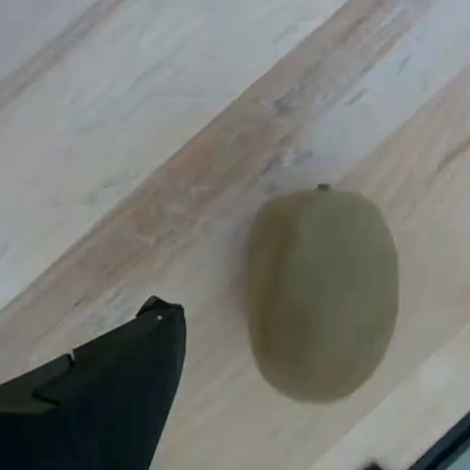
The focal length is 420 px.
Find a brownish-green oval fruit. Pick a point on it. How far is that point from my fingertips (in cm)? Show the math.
Where the fingertips would meet: at (333, 313), depth ≈ 11.0 cm
Brownish-green oval fruit: at (323, 287), depth ≈ 11.9 cm
Forward = object depth − fingertip depth = 11.9 − 11.0 = 0.9 cm
Right of the fingertips ≈ -0.2 cm
Down from the fingertips ≈ -0.5 cm
Distance = √(forward² + right² + down²) = √(0.9² + (-0.2)² + (-0.5)²) = 1.0 cm
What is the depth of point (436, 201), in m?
0.17
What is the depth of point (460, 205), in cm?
17.7
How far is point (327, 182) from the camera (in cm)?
15.8
